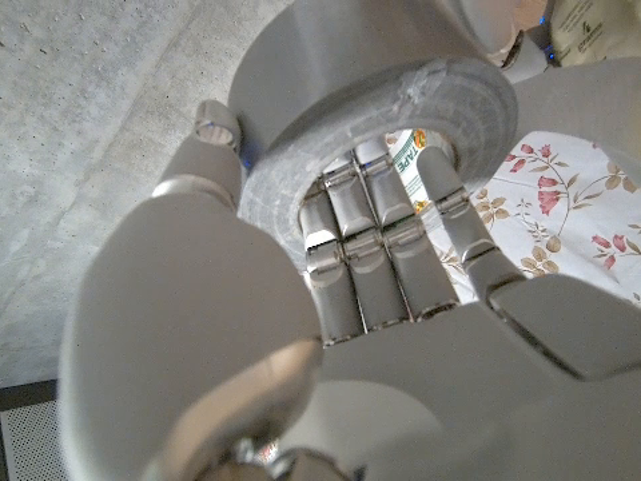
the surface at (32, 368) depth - 1074 millimeters
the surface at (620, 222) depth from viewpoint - 402 millimeters
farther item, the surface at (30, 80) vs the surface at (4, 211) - the surface at (4, 211)
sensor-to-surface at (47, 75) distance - 654 millimeters
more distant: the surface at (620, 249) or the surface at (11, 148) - the surface at (11, 148)
